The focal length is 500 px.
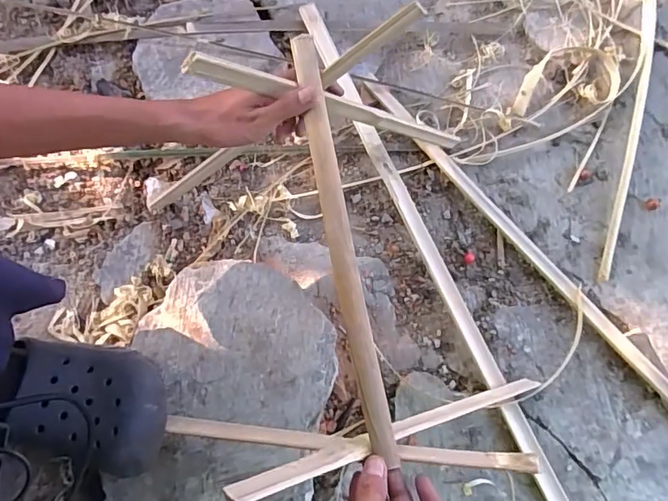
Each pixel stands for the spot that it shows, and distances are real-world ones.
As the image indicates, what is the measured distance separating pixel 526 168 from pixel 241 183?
407 mm

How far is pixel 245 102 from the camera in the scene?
484 mm

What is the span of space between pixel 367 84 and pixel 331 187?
0.302 meters

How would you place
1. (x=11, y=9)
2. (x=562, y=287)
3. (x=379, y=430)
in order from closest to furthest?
(x=379, y=430) → (x=562, y=287) → (x=11, y=9)

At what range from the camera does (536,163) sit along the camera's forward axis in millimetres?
733

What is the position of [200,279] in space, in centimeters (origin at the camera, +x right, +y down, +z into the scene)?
(-16.3, 3.4, 61.1)

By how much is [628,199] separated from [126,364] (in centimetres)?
69.7

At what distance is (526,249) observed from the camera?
69.6 centimetres

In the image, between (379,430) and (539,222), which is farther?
(539,222)

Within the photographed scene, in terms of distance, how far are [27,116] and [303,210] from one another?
36.3 centimetres

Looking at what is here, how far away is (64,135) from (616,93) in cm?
75.0

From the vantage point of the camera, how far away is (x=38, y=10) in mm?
743

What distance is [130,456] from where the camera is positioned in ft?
1.670

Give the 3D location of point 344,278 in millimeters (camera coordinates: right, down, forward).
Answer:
(9, 24, 456)

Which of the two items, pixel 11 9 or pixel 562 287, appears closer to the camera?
pixel 562 287

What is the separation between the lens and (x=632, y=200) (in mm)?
731

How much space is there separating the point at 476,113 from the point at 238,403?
50.7 cm

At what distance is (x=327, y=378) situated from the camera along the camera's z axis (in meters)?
0.587

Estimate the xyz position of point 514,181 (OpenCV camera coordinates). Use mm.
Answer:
(255, -100, 724)

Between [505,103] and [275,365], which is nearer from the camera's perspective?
[275,365]

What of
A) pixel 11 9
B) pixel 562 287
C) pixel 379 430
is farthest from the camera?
pixel 11 9

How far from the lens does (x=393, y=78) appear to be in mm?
750

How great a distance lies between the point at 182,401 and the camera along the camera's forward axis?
0.577 m
